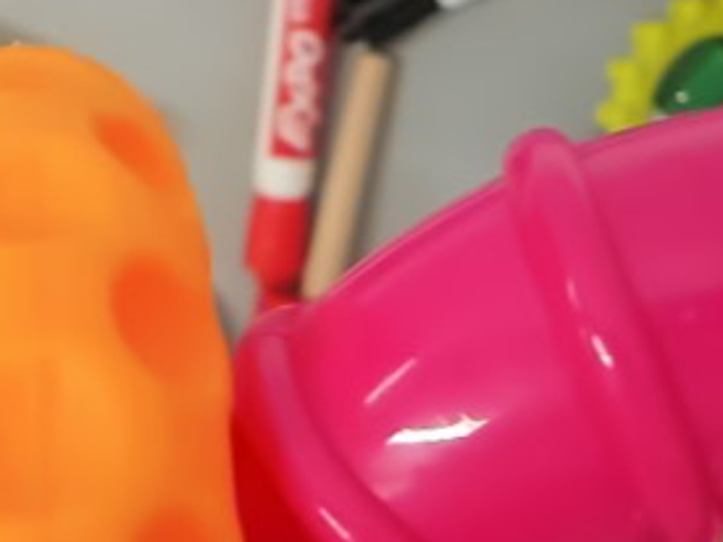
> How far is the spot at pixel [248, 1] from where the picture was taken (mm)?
376
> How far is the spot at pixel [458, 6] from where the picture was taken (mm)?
375
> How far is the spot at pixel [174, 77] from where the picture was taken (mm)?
382
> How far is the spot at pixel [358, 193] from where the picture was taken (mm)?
386
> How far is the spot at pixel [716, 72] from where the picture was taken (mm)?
368
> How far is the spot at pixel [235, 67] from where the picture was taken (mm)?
381
